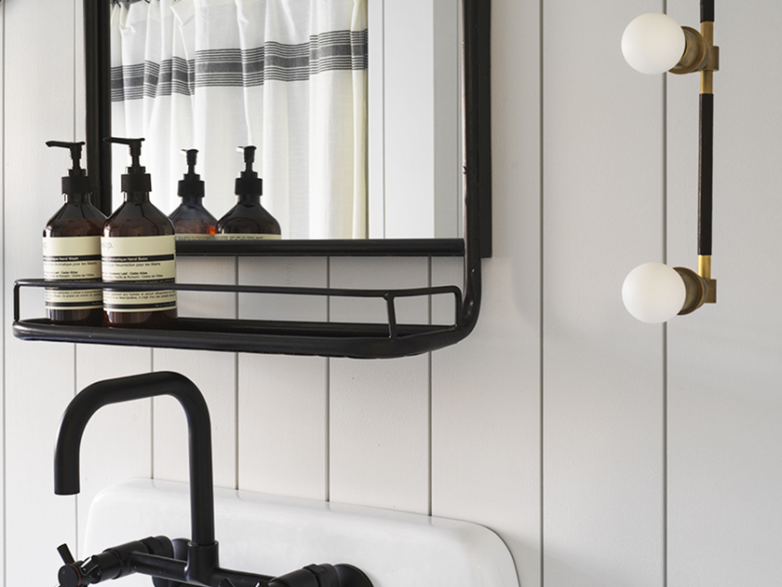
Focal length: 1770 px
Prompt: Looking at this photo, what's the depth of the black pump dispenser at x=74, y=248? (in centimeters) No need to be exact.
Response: Roughly 202 centimeters from the viewpoint.

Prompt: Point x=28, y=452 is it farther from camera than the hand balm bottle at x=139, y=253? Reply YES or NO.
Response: YES

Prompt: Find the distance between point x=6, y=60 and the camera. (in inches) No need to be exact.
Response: 90 inches or so.

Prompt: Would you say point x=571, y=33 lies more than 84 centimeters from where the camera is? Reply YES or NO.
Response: YES

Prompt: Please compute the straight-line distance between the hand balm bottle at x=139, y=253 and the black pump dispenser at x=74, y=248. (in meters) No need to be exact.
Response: About 0.10 meters.

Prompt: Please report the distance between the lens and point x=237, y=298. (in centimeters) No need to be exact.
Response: Maybe 209 centimeters.

